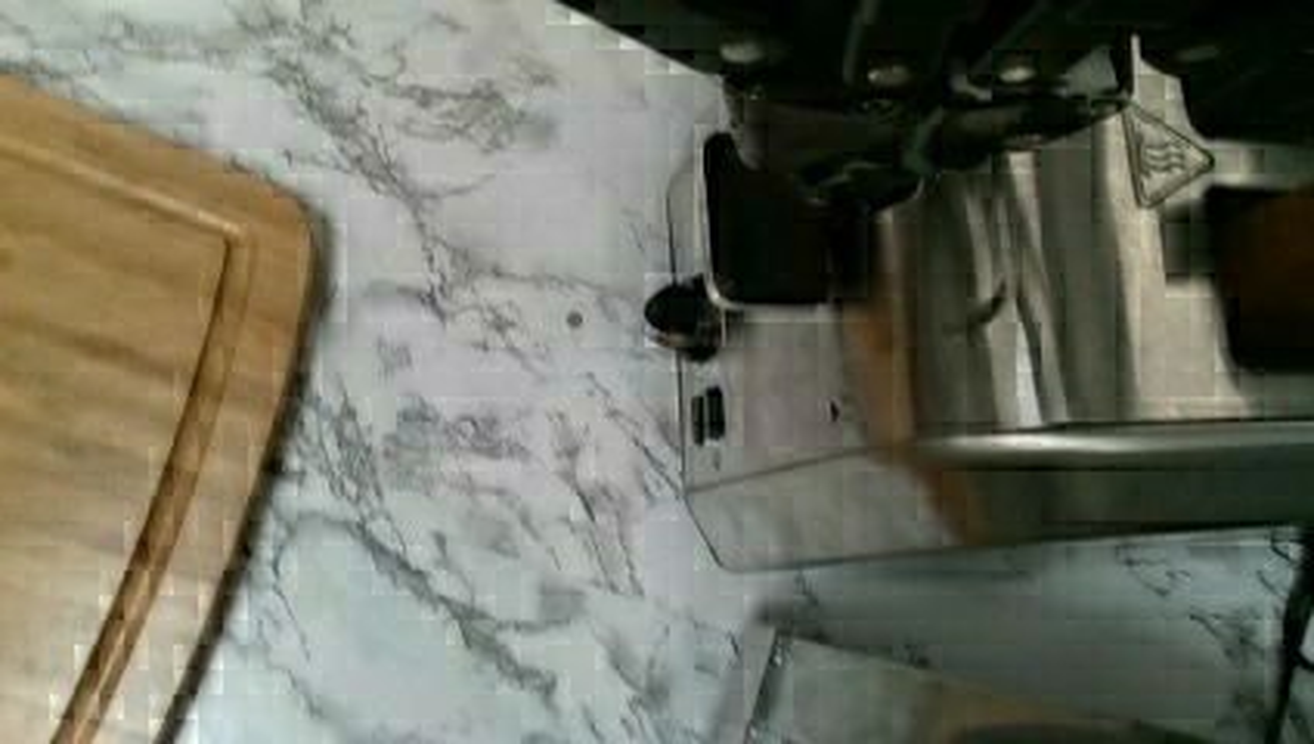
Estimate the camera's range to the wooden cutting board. The wooden cutting board sits about 29.5 centimeters away.
